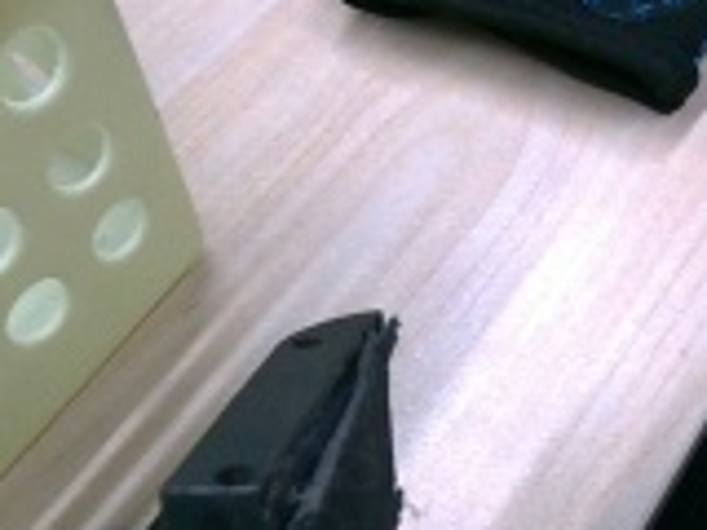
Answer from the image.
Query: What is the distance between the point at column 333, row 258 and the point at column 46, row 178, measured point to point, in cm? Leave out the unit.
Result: 4.8
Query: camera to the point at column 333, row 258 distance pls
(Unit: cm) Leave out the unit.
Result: 15.8
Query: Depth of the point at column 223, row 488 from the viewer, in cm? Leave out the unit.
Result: 6.9
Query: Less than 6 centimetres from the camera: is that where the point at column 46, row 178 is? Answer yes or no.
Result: No.
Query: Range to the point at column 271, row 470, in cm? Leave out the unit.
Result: 7.0
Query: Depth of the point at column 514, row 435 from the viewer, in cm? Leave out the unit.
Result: 13.7
